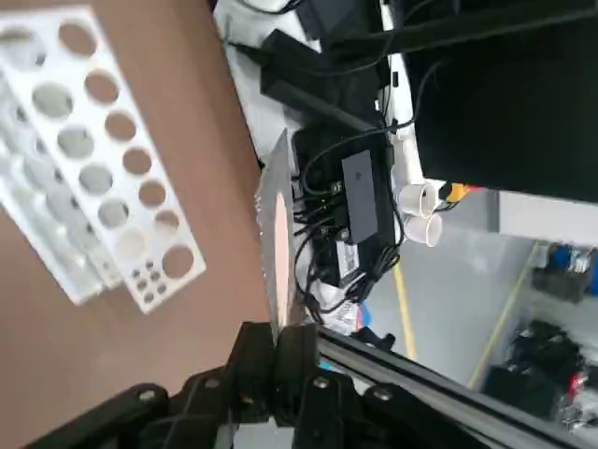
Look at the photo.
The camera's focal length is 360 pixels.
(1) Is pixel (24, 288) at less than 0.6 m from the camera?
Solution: Yep
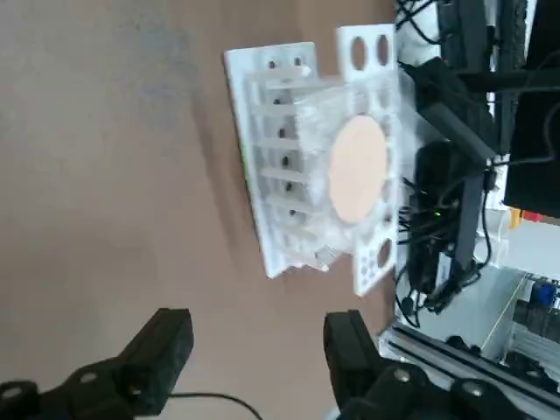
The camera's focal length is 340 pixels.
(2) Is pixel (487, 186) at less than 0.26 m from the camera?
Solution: Nope
